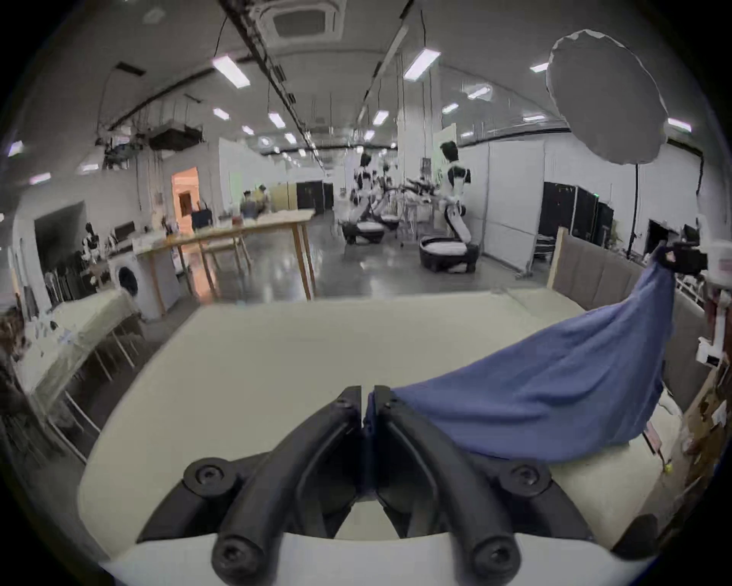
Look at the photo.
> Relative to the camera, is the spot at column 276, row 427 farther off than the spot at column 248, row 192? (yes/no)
No
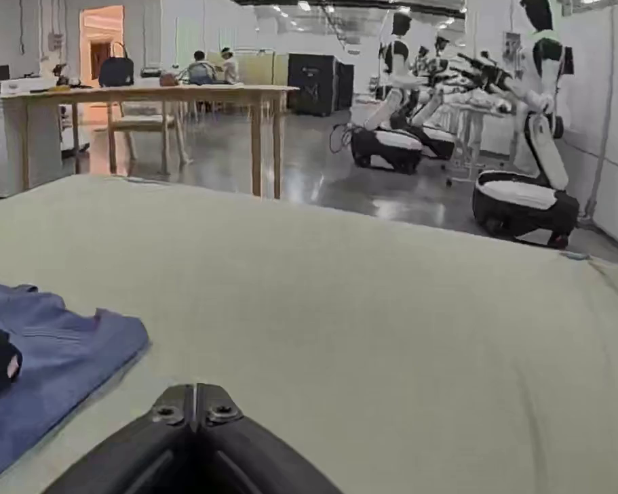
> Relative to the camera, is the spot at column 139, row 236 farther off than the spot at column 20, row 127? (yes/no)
No
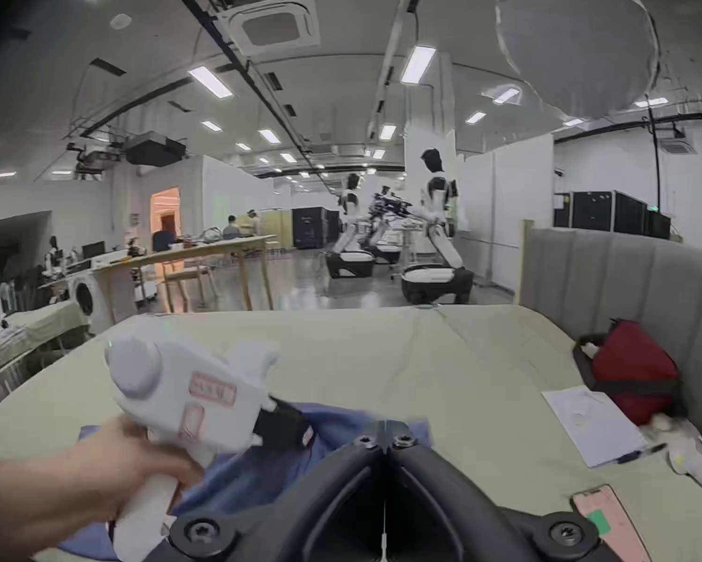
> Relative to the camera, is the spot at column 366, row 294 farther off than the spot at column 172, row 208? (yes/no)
No
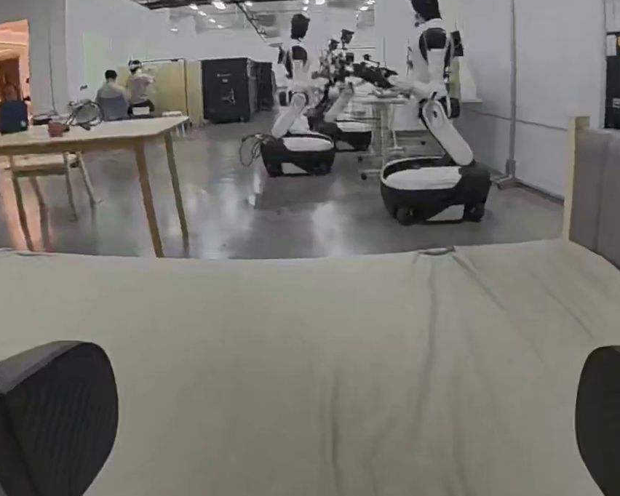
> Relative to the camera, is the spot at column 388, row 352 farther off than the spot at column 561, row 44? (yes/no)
No
